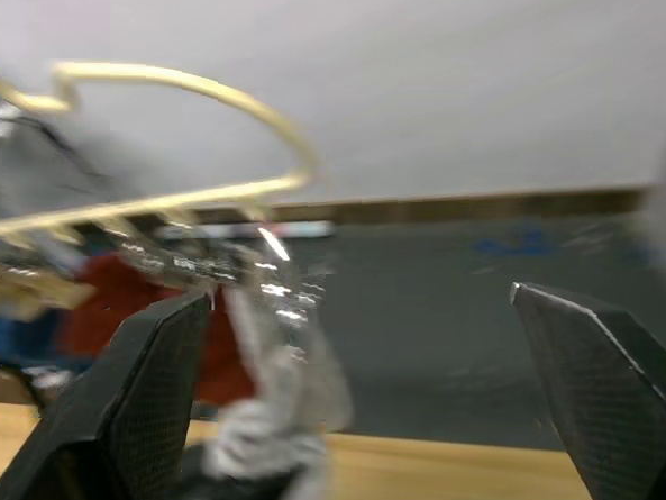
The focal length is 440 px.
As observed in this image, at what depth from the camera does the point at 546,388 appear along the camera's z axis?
9.2 cm

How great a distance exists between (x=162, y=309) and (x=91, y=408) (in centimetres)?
2.7

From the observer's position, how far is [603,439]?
72 millimetres

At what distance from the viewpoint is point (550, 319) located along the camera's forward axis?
0.293 ft

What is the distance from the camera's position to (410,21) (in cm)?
83.0

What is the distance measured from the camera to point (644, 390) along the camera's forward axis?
0.063m

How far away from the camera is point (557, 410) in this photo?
88mm

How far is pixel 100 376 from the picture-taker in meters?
0.064

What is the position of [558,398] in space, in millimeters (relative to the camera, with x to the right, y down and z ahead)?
(45, 29, 87)

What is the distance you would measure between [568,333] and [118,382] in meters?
0.079

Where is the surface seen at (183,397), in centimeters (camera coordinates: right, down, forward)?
(-2.9, 2.8, 8.3)

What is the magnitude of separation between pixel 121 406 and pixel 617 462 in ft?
0.251

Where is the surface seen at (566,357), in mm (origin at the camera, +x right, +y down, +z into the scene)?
(45, 21, 83)

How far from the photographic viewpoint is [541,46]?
83.9 cm

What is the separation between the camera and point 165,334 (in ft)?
0.248
